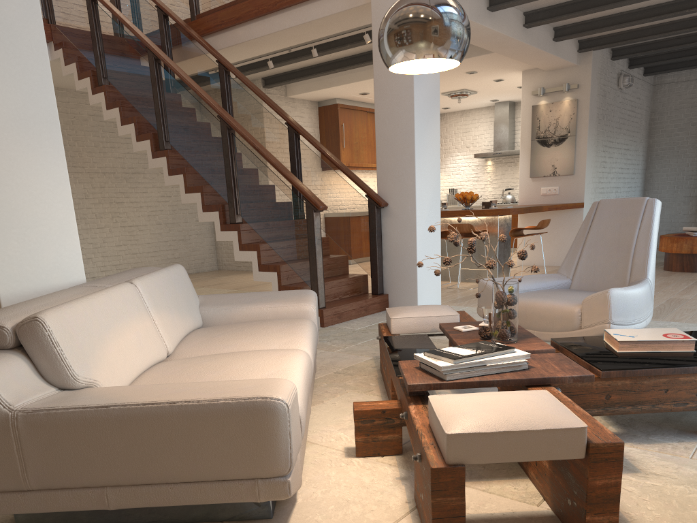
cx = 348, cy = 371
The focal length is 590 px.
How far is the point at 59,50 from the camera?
689 centimetres

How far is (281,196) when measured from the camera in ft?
17.4

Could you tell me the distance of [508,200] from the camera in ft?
37.8

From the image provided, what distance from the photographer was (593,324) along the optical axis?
3.31 meters

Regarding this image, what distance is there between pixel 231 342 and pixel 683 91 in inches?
426

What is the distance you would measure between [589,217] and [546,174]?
5.24 metres

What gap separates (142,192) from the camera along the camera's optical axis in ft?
31.9

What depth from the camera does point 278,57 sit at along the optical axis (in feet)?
26.1

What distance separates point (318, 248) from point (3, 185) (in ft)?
9.00

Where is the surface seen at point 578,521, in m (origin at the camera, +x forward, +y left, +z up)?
(1.79, -0.69, -0.45)

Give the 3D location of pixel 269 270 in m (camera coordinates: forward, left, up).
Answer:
(5.56, 0.74, 0.96)

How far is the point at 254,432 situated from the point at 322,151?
16.0 feet

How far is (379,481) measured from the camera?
231 cm

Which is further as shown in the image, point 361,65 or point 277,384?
point 361,65

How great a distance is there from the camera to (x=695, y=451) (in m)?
2.45

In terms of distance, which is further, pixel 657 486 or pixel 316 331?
pixel 316 331

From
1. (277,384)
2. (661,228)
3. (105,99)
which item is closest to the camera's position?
(277,384)

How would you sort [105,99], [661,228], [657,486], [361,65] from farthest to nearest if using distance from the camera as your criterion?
[661,228]
[361,65]
[105,99]
[657,486]

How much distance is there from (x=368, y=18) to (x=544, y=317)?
422cm

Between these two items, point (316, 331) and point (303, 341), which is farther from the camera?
point (316, 331)

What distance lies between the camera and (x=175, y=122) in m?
5.98

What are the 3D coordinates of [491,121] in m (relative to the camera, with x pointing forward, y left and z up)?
(11.89, -2.87, 5.02)

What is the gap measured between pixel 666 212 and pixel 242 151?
28.6 feet
